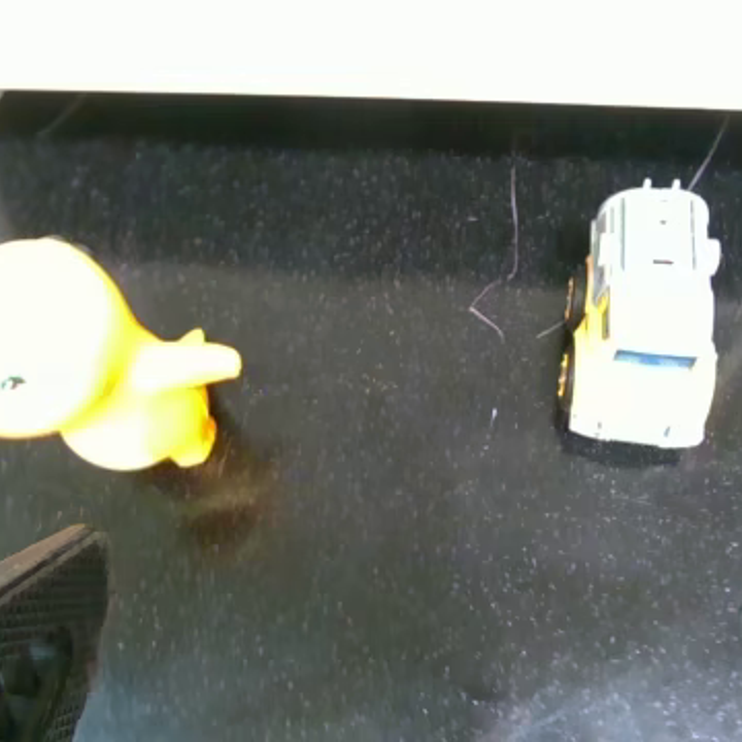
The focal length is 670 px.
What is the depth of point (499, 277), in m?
0.361
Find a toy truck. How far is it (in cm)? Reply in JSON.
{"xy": [644, 345], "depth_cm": 25.9}
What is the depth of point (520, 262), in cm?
36.4
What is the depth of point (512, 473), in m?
0.309
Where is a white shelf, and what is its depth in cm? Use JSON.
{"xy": [357, 42], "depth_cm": 29.6}
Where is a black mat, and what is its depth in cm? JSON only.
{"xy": [357, 578], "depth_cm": 29.4}
